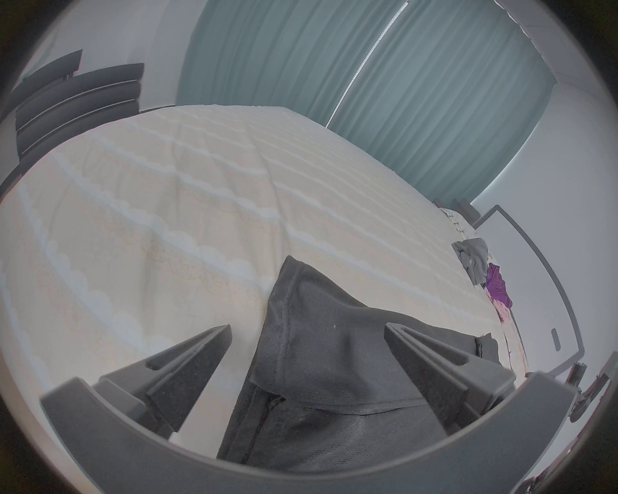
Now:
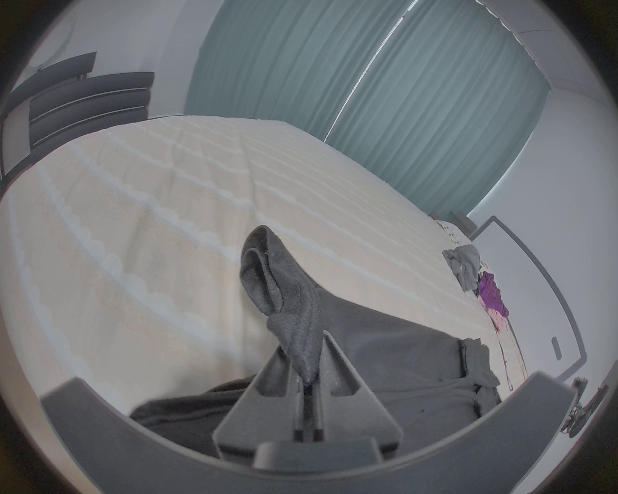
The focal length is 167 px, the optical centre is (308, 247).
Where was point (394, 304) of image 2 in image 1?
[424, 313]
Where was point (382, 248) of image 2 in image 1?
[406, 251]
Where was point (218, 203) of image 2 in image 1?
[241, 217]
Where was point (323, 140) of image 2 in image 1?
[326, 126]
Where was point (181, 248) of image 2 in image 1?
[210, 287]
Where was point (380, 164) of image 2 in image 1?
[383, 151]
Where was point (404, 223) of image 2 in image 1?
[417, 217]
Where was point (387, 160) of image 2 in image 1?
[391, 147]
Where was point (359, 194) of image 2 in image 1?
[374, 188]
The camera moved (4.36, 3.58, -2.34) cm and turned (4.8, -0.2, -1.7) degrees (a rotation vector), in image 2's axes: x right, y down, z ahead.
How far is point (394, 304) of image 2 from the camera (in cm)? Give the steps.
Match in image 1: (424, 313)
Lens distortion: too large to triangulate
Depth ~ 22.1 cm
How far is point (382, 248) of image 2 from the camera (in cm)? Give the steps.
Match in image 1: (406, 251)
Lens distortion: too large to triangulate
Depth ~ 32.1 cm
